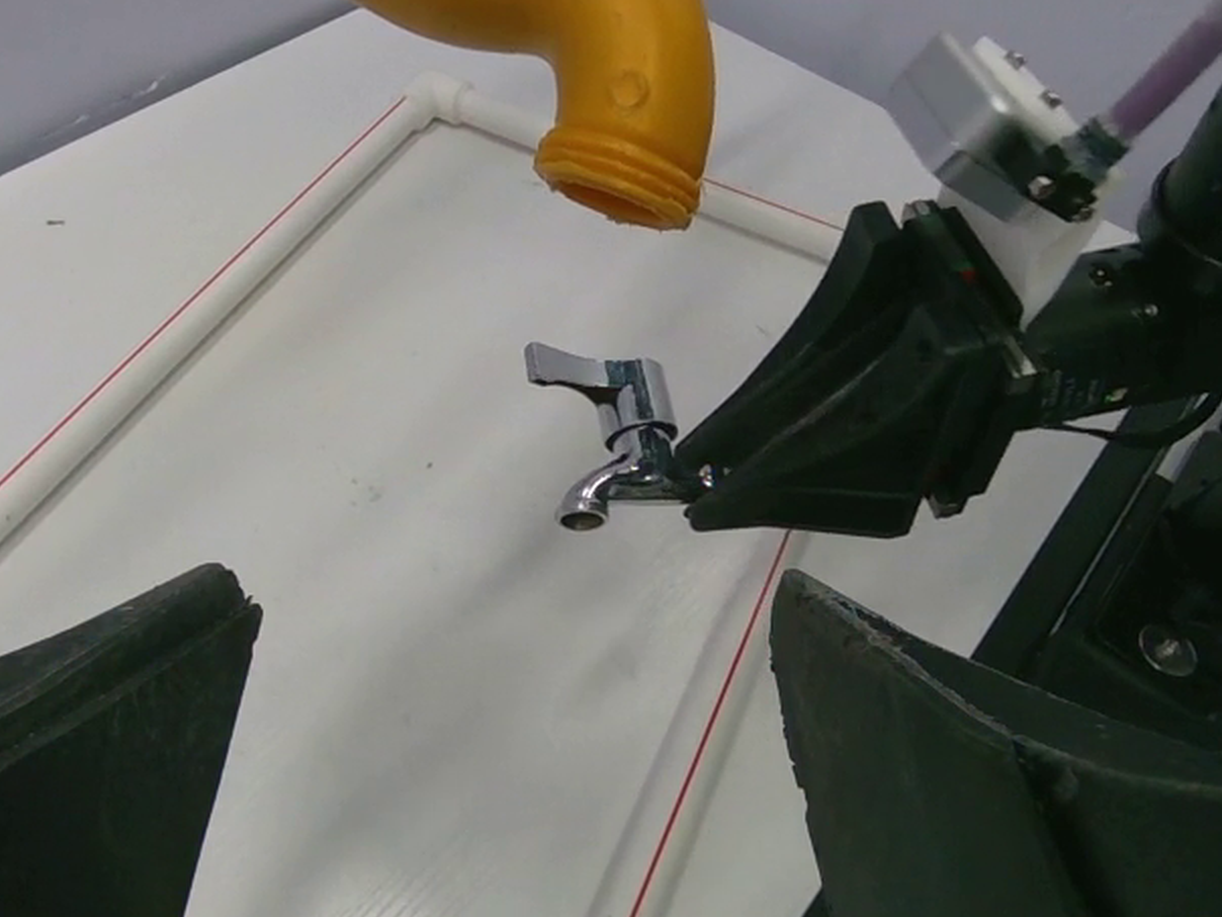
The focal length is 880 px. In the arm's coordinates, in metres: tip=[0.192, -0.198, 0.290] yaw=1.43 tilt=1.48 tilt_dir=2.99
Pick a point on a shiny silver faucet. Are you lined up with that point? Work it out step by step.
Shiny silver faucet: at (620, 383)
Spot straight below the gripper: (484, 882)
Error right in the picture: about 0.045 m
Error up in the picture: about 0.153 m
Picture right, in the arm's axes = (cos(yaw), sin(yaw)) = (cos(1.43), sin(1.43)) = (0.140, 0.990)
Picture up, in the arm's axes = (-sin(yaw), cos(yaw)) = (-0.990, 0.140)
Move = error right * picture right + error up * picture up = 0.045 * (0.140, 0.990) + 0.153 * (-0.990, 0.140) = (-0.145, 0.066) m
Goal = tip + move = (0.192, -0.198) + (-0.145, 0.066) = (0.047, -0.132) m
Distance to move = sqrt((-0.145)^2 + 0.066^2) = 0.159 m
Lined up (within 0.02 m)? 0.159 >= 0.02, so no
